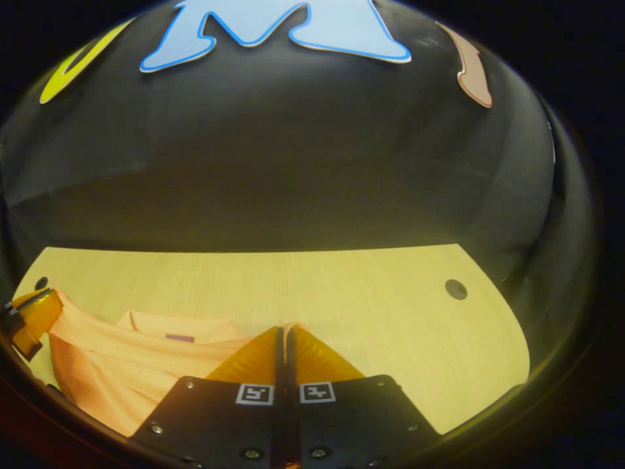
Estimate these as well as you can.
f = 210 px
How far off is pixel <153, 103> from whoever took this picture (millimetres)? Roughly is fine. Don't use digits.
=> One hundred fifty millimetres.
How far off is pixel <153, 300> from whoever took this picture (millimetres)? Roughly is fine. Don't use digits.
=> Two hundred sixteen millimetres.
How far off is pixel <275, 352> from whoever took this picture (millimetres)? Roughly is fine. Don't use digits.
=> Ninety-nine millimetres.
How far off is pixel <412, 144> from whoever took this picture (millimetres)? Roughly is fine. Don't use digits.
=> Two hundred fifty-eight millimetres.
